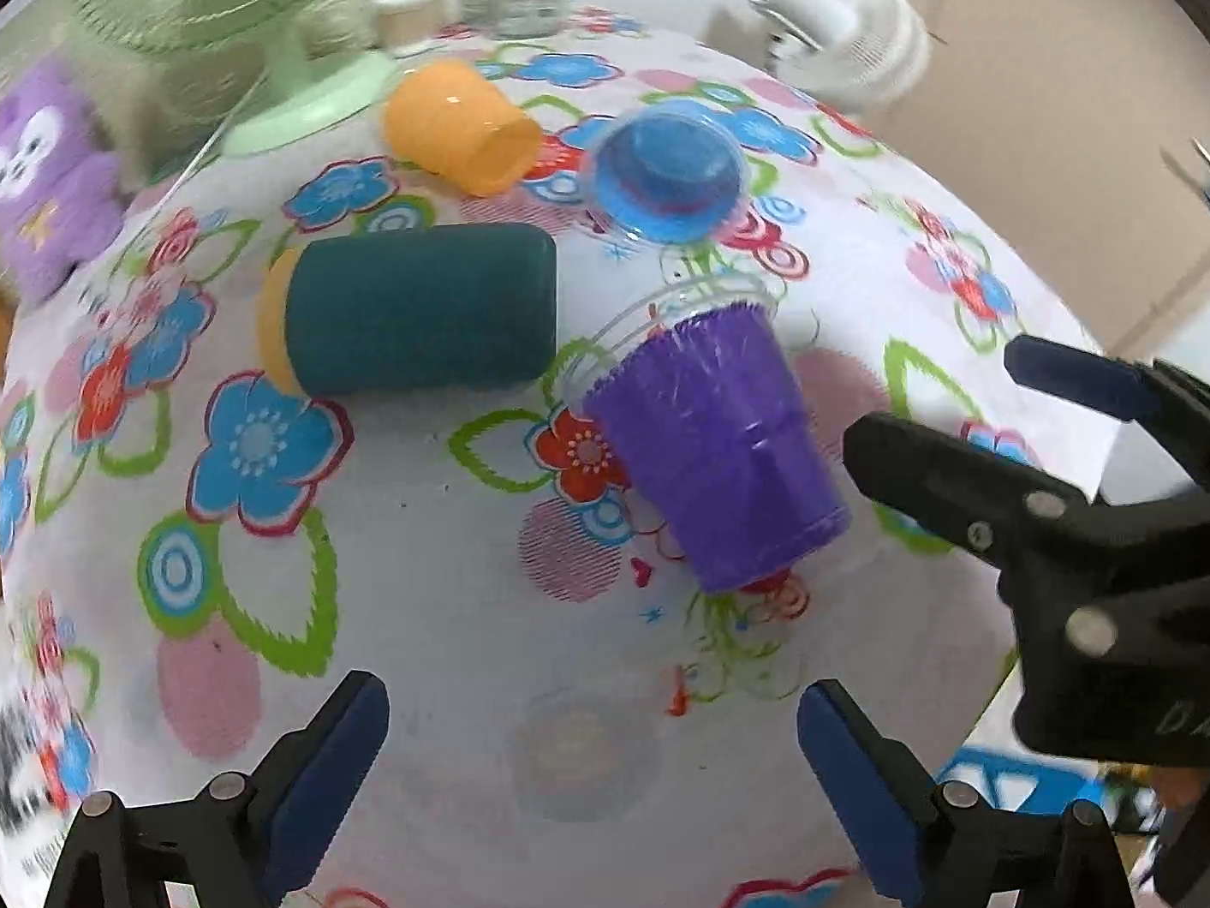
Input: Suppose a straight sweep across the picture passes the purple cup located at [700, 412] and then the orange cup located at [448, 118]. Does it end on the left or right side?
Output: Left.
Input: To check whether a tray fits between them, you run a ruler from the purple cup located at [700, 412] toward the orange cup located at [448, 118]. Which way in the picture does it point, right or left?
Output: Left.
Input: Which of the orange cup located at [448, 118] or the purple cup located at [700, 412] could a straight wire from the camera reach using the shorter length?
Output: The purple cup.
